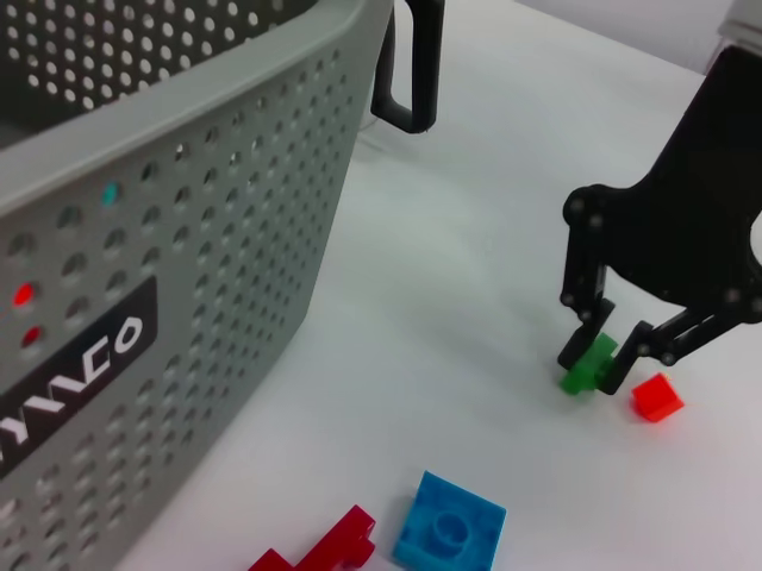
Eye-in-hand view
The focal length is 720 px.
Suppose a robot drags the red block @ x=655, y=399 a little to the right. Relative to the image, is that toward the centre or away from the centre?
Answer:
Away from the centre
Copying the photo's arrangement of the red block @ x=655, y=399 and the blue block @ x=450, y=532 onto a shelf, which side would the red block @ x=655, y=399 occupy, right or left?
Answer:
Right
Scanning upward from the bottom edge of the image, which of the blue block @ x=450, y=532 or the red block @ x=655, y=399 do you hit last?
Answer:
The red block
